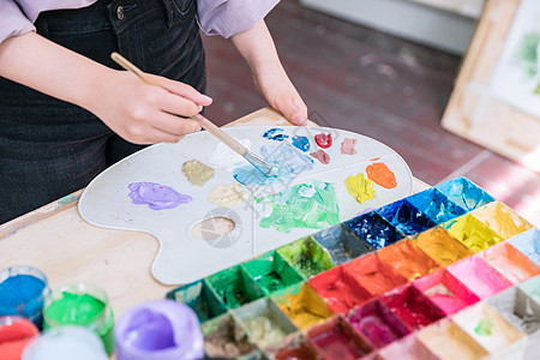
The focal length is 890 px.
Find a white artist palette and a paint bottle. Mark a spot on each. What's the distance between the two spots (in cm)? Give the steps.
White artist palette: pixel (245, 216), depth ~ 91.1 cm
Paint bottle: pixel (81, 311), depth ~ 78.0 cm
Gap in the image plane ~ 16.0 cm
Depth gap = 91.1 - 78.0 = 13.1 cm
Straight-line distance = sqrt(gap in the image plane**2 + depth gap**2) = sqrt(16.0**2 + 13.1**2) = 20.7 cm
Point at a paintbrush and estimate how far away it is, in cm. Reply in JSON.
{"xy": [205, 124], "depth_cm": 89.7}
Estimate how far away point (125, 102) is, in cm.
83.8
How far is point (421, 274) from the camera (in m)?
0.837
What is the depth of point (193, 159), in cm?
98.8
